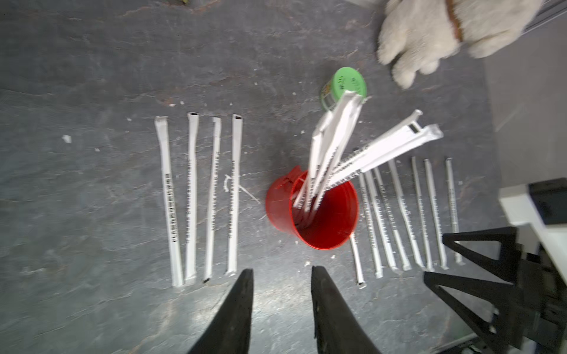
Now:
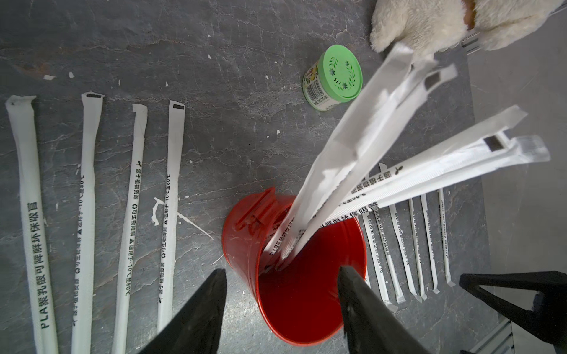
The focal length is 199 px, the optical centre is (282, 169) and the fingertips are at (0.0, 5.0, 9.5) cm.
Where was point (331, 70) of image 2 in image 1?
[340, 85]
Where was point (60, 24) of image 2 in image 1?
[176, 74]
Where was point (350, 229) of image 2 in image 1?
[348, 192]
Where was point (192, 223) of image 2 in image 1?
[247, 192]
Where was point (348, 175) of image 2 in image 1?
[333, 155]
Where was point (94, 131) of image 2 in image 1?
[195, 134]
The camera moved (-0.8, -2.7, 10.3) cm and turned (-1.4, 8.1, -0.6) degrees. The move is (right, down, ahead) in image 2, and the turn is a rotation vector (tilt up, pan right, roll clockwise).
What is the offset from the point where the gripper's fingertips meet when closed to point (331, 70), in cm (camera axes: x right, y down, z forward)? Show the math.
In image 1: (340, 85)
Lens distortion: small
Without the rotation = (340, 85) rotated by (1.4, -8.1, 0.6) degrees = (312, 82)
Shift in x = 312 - 331 = -19 px
Pixels from centre = 312 - 282 = 30 px
Depth = (focal length * move right - pixels from centre * move ahead) / shift = (199 * (-0.8) - 30 * 10.3) / (-19) = (-159.2 - 309) / (-19) = -468.2 / (-19) = 24.6 cm
Right of the camera: about 6.0 cm
Down from the camera: about -11.5 cm
Offset = (right, down, depth) - fingertips = (6.0, -11.5, 24.6) - (0.0, 5.0, 9.5) = (6.0, -16.5, 15.1) cm
Is that point where the fingertips would close? no
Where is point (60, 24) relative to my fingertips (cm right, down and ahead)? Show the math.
In image 1: (176, 74)
Lens distortion: small
Without the rotation = (176, 74) rotated by (1.4, -8.1, 0.6) degrees = (136, 57)
Shift in x = 136 - 60 = 76 px
Pixels from centre = 136 - 282 = -146 px
Depth = (focal length * move right - pixels from centre * move ahead) / shift = (199 * (-0.8) - (-146) * 10.3) / 76 = (-159.2 - (-1503.8)) / 76 = 1344.6 / 76 = 17.7 cm
Right of the camera: about -19.9 cm
Down from the camera: about -12.2 cm
Offset = (right, down, depth) - fingertips = (-19.9, -12.2, 17.7) - (0.0, 5.0, 9.5) = (-19.9, -17.2, 8.2) cm
Is that point where the fingertips would close? no
